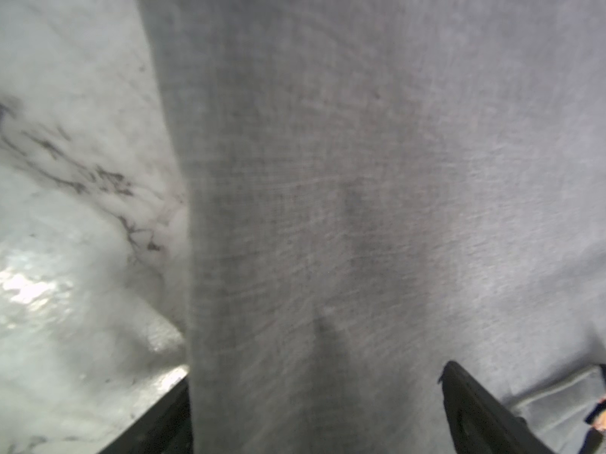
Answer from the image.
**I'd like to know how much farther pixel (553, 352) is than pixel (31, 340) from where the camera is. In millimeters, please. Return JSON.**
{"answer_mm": 107}

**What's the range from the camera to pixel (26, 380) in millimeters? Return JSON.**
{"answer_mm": 82}

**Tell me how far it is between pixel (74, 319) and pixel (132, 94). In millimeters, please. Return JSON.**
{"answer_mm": 67}

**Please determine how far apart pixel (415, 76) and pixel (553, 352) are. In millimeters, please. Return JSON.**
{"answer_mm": 236}

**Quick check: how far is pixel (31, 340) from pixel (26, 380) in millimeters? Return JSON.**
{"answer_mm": 12}

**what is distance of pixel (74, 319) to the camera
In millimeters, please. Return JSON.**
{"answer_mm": 83}

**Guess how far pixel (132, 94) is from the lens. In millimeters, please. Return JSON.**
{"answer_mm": 76}

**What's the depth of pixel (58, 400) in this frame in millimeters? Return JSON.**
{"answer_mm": 87}

